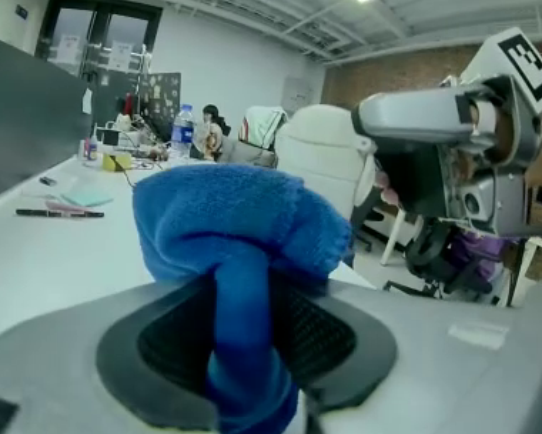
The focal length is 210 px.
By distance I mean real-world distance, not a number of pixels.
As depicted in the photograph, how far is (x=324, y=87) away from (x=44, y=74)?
4396 mm

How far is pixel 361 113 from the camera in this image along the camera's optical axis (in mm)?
120

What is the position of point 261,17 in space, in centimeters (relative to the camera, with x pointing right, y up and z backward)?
(-2.9, 306.7, -246.0)

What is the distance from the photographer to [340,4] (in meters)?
1.94

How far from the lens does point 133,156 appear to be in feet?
2.43

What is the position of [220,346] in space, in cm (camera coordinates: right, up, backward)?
(-2.3, -6.5, -10.2)

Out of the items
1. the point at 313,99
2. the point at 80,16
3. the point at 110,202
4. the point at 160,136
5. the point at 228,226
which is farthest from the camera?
the point at 313,99

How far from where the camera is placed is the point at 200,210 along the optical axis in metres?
0.09

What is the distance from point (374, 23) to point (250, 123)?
253.4 centimetres

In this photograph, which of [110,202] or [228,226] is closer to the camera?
[228,226]

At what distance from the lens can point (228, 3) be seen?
7.038 feet

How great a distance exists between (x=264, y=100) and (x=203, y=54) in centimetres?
133.0

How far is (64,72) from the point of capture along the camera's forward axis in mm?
278

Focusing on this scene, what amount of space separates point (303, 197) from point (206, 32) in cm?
389.6

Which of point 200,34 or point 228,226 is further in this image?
point 200,34

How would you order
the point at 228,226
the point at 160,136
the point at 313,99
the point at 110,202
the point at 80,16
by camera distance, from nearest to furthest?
the point at 228,226, the point at 110,202, the point at 160,136, the point at 80,16, the point at 313,99

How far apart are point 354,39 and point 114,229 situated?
395.3 cm

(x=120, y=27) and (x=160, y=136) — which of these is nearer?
(x=160, y=136)

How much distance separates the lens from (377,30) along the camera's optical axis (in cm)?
236.0

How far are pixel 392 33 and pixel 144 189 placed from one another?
12.589 feet

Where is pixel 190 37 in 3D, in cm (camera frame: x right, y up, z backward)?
(-120.0, 277.3, -244.2)

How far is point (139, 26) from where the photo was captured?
2036mm

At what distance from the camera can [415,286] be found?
1858mm
